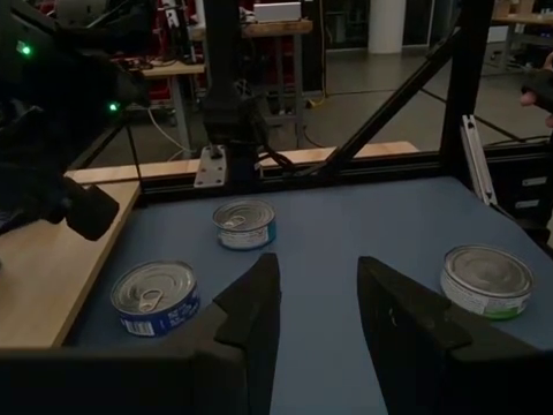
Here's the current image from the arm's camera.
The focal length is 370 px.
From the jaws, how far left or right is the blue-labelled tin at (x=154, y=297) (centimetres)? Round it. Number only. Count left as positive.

14

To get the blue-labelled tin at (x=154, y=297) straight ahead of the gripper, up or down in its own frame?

down

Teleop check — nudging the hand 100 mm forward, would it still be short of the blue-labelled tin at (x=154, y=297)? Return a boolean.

true

